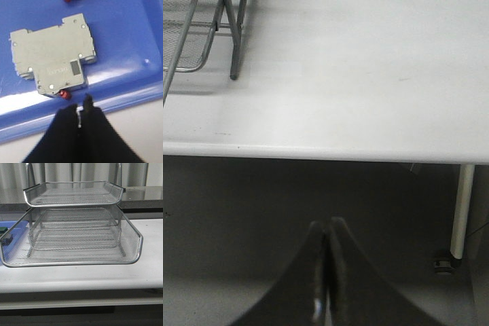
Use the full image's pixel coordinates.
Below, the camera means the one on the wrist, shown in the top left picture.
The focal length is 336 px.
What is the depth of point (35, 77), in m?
0.315
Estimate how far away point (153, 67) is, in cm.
33.7
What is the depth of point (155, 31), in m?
0.340
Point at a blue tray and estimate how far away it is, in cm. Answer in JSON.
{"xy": [159, 14], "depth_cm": 33.0}
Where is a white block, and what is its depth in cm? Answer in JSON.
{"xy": [54, 56], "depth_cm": 31.6}
